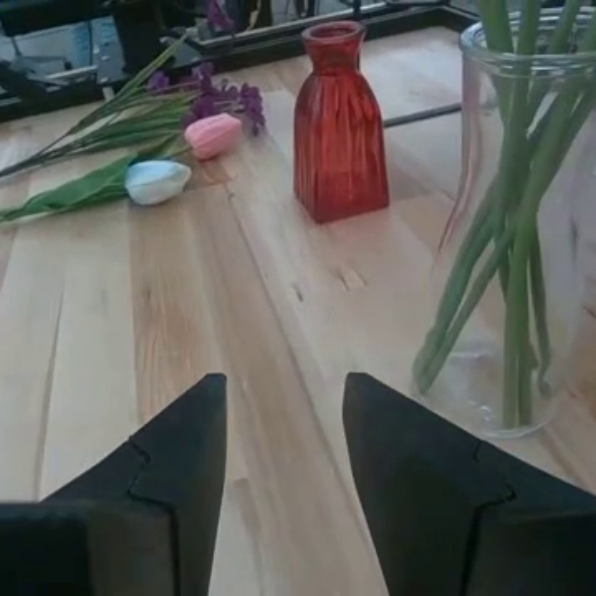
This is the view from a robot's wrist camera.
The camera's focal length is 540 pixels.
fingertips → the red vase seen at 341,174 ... 10.1 inches
